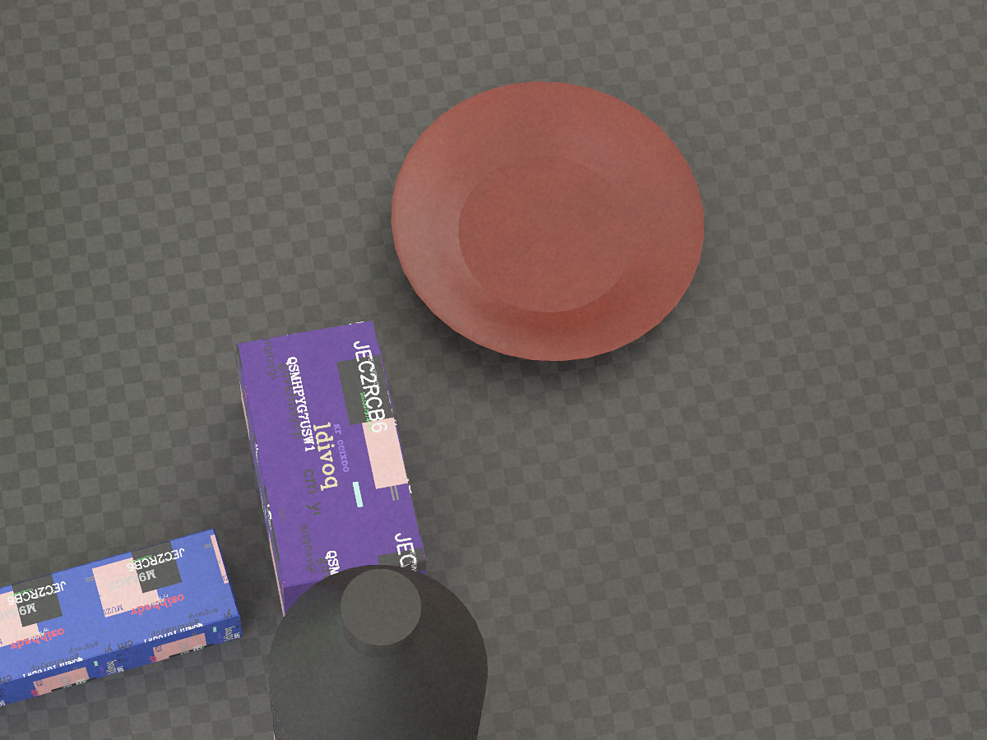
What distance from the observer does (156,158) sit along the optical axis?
1.341 meters

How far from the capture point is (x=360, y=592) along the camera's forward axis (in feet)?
3.025

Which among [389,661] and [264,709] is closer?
[389,661]

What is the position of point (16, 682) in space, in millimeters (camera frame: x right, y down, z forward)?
(-229, 150, 1188)

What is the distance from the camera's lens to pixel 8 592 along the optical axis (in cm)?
120.1

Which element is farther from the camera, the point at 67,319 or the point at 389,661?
the point at 67,319

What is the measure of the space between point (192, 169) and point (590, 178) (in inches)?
8.48

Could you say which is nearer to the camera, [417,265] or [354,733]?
[354,733]

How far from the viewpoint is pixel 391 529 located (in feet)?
3.894

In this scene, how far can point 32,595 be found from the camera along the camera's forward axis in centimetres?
120.1

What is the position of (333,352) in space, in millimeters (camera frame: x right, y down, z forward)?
(-79, -9, 1223)

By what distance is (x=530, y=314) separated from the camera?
1310 millimetres

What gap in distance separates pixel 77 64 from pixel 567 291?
11.81 inches

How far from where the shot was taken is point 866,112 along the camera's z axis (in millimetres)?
1377

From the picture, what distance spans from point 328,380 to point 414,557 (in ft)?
0.331

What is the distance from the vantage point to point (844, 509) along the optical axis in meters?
1.281

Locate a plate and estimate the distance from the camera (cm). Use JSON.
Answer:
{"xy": [547, 221], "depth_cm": 133.4}

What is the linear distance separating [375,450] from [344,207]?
185mm
